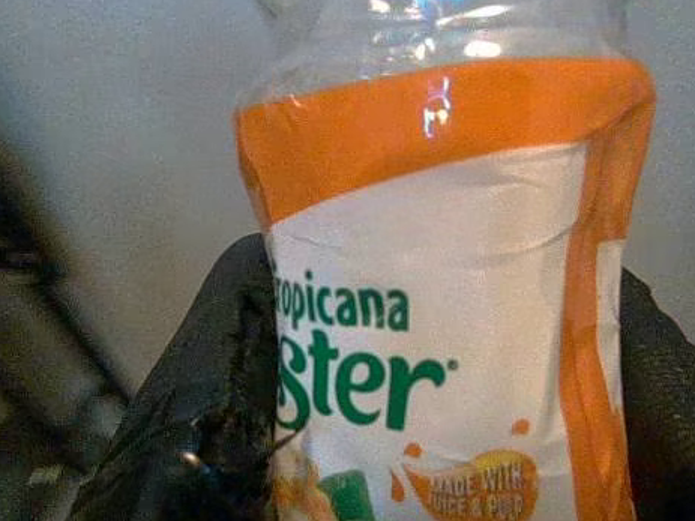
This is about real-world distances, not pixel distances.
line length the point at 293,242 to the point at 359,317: 1.1 cm
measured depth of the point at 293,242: 6.5 cm
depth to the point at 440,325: 6.1 cm
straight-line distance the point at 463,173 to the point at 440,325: 1.5 cm
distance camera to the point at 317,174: 6.3 cm
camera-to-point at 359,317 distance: 6.3 cm
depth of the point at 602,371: 6.3 cm
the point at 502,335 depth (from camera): 6.0 cm
